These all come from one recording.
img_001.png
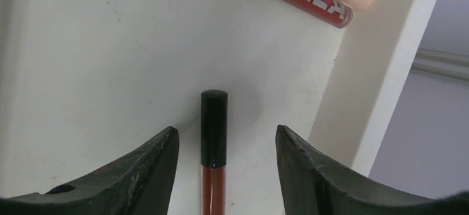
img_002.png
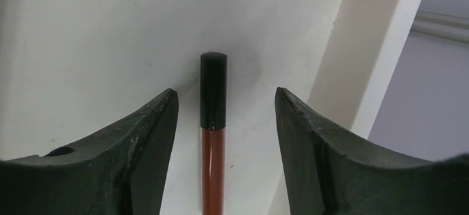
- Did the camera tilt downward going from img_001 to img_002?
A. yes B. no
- A.
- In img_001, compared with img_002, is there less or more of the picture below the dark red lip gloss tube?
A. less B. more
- A.
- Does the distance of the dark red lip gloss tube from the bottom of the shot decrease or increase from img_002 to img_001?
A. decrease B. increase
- A.
